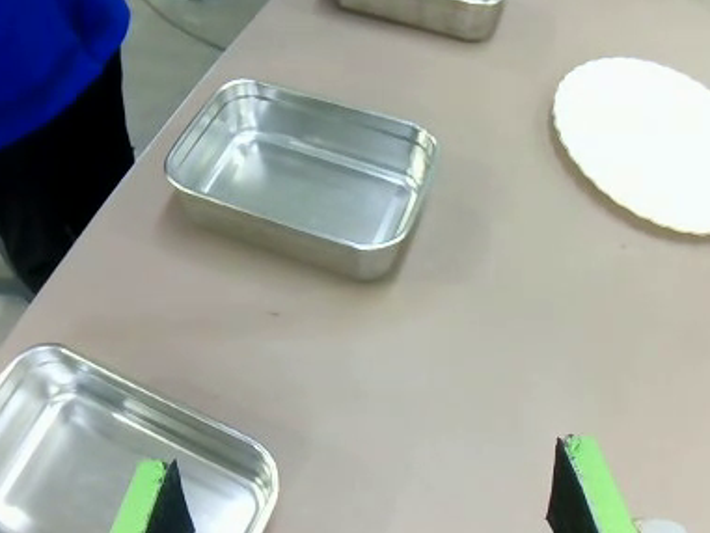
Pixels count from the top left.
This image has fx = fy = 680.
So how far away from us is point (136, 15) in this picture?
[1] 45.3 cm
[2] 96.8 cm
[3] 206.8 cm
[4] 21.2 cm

3

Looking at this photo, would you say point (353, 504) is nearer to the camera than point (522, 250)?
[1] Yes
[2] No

1

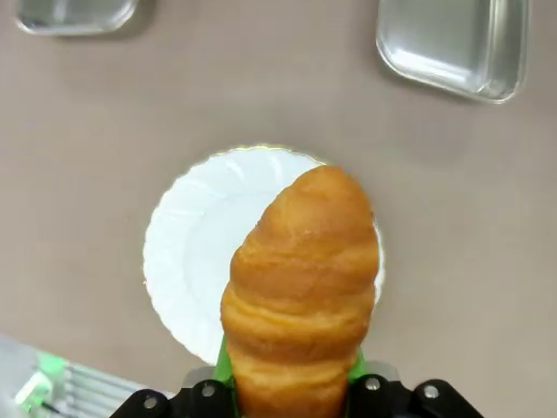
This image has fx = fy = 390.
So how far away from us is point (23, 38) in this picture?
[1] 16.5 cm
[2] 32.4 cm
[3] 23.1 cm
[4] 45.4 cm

2

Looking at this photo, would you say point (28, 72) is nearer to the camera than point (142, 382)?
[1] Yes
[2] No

1

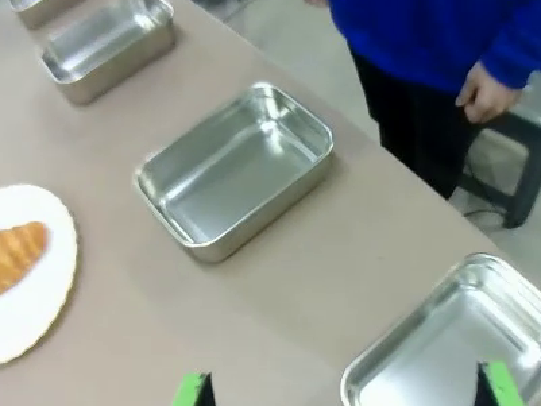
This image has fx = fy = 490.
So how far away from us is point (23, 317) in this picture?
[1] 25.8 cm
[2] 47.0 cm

2

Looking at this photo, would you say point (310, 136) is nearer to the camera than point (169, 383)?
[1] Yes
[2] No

2

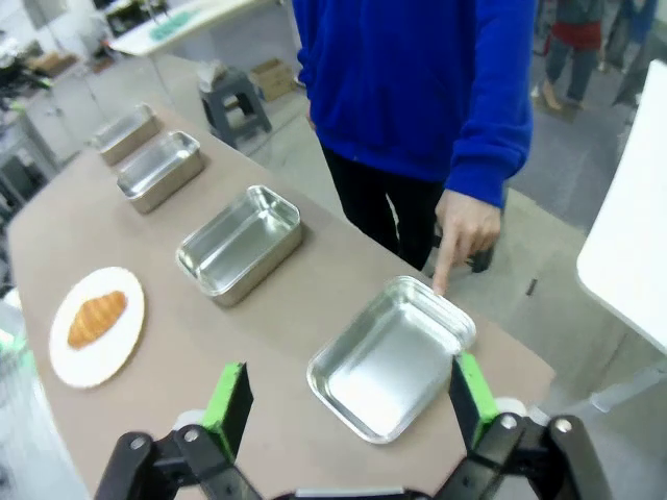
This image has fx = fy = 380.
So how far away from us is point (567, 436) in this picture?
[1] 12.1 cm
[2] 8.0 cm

2

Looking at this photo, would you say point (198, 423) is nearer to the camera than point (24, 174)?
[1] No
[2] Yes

2

